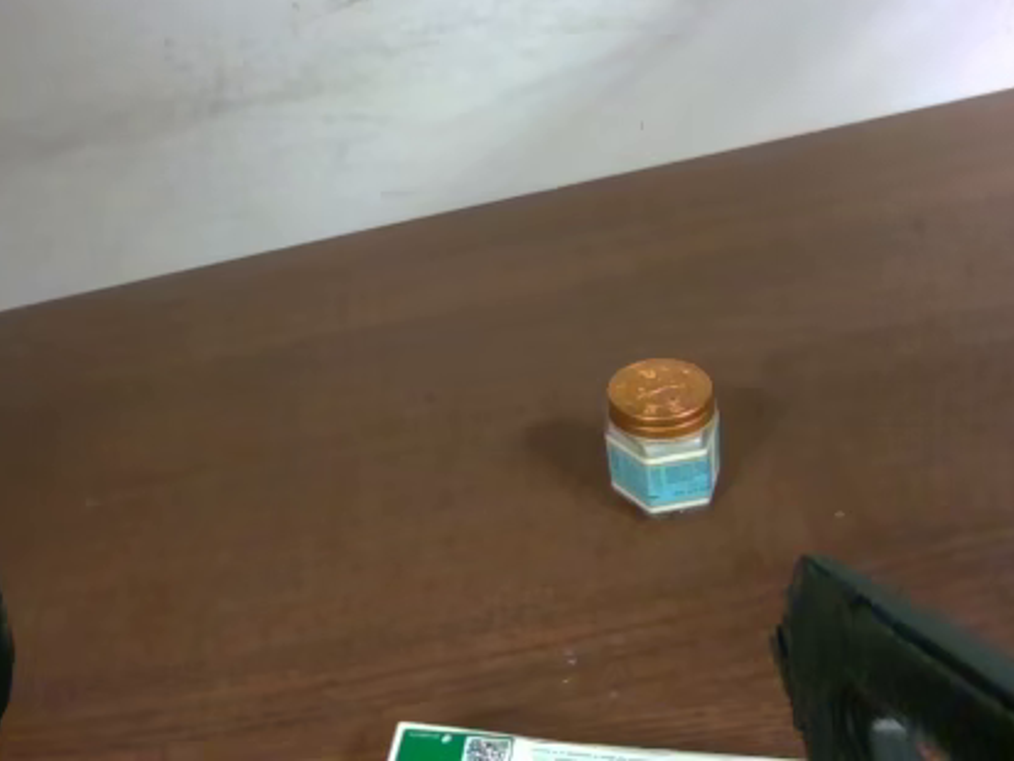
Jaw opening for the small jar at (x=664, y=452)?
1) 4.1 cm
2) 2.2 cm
1
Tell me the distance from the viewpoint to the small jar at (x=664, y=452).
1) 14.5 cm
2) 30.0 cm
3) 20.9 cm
2
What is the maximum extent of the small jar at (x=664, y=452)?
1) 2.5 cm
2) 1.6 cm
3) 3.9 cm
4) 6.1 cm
4
